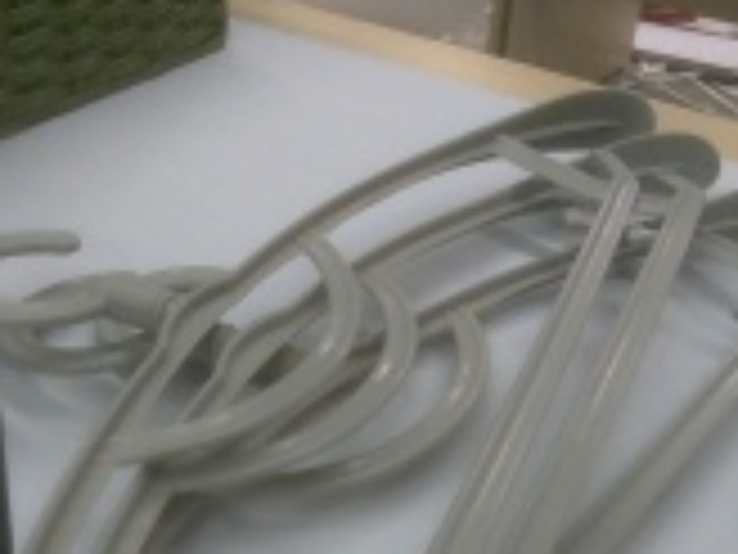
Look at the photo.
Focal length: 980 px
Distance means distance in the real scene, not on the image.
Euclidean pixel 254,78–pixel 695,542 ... 34.5 centimetres.
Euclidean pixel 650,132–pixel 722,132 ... 11.6 centimetres.
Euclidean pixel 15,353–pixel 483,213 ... 18.4 centimetres.
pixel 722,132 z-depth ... 52.5 centimetres.
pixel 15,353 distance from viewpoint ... 30.5 centimetres.
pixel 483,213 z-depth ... 38.7 centimetres.
